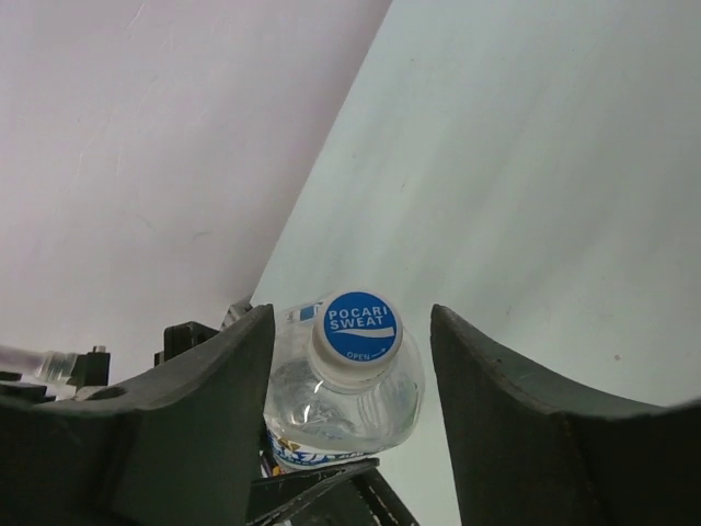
**Point (x=127, y=231) to point (x=147, y=287), how far (cm)?**
11.1

**Is point (x=681, y=318) in front of point (x=127, y=231), as seen from the camera? Reply YES or NO.**
YES

**What is the true 3D distance from point (x=676, y=190) to point (x=192, y=263) (cm)?**
72.7

